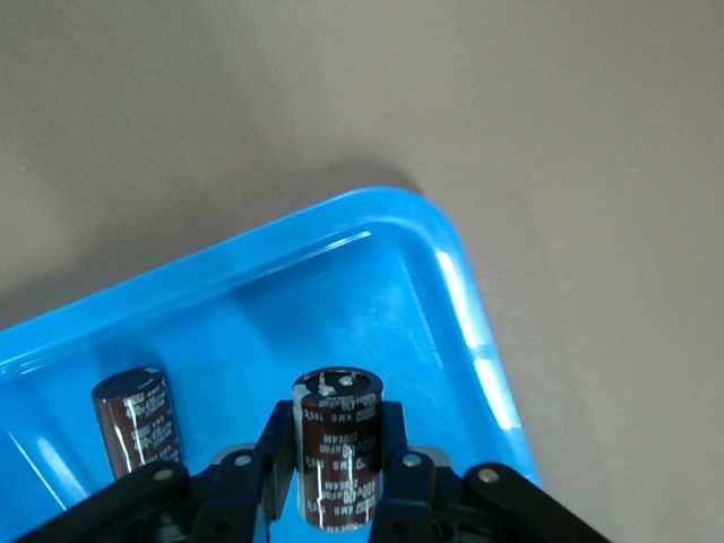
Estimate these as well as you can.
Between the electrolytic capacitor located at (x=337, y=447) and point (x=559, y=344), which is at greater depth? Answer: Point (x=559, y=344), by depth.
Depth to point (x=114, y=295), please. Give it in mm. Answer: It's about 170 millimetres away.
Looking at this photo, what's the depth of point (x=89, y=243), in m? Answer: Roughly 0.197 metres.
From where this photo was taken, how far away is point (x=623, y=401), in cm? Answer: It's about 23.4 centimetres away.
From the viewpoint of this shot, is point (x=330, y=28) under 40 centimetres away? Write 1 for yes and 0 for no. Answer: 1
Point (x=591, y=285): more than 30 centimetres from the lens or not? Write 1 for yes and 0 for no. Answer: 0
